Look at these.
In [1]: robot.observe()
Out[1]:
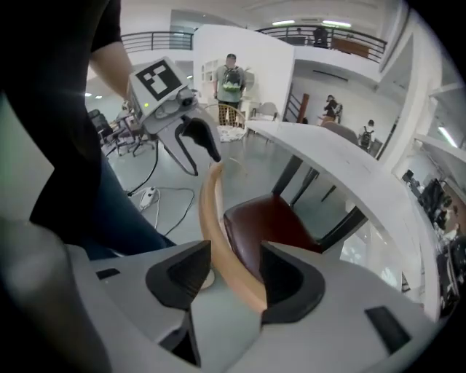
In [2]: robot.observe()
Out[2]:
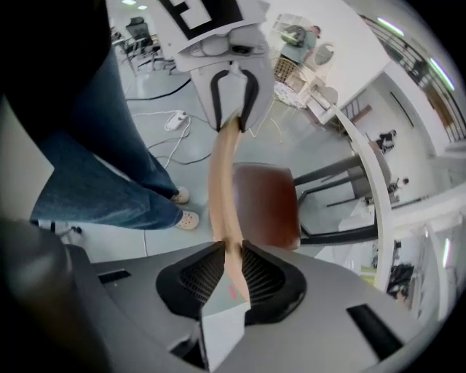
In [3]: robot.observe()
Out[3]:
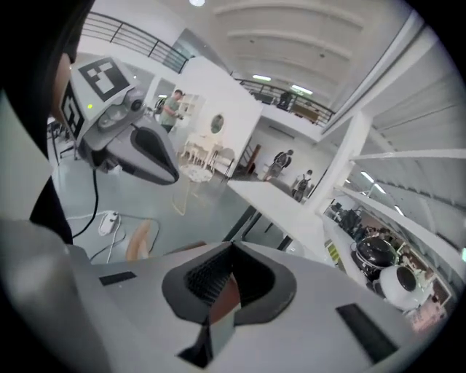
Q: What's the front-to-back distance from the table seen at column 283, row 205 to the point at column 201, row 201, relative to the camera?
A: 861 millimetres.
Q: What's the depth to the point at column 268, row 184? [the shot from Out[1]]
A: 1244 millimetres.
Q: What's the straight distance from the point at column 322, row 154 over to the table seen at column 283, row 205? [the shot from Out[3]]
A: 4467 millimetres.
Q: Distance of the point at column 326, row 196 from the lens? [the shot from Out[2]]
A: 1204 millimetres.
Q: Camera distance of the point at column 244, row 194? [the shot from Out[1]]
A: 1117 millimetres.
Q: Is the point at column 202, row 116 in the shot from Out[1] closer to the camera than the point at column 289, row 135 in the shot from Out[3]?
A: Yes.
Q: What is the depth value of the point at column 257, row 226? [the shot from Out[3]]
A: 1696 millimetres.
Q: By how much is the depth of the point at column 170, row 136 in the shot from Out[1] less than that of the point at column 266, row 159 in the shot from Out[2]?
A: 899 millimetres.
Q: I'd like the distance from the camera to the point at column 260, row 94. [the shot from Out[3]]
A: 3547 millimetres.
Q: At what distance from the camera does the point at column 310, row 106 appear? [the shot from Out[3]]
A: 2883 millimetres.
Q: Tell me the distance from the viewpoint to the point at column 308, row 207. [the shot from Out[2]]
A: 1044 millimetres.
